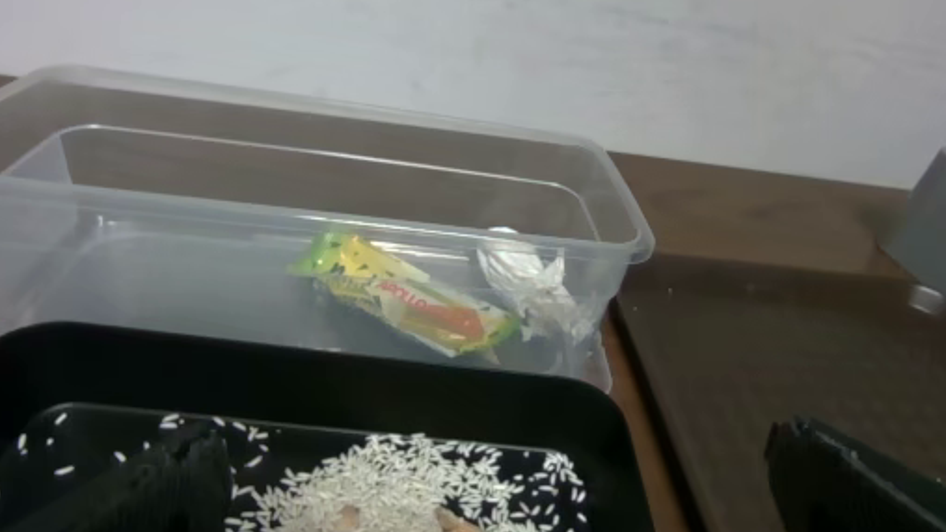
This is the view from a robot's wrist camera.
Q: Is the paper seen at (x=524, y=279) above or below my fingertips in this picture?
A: Above.
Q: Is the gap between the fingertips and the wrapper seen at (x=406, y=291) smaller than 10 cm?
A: No.
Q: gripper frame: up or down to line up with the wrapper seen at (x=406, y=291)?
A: Down.
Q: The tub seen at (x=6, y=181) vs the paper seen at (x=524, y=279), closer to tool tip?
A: The paper.
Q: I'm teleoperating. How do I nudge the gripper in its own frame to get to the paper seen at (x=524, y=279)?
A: Right: 1.4 cm, down: 6.7 cm, forward: 16.9 cm.
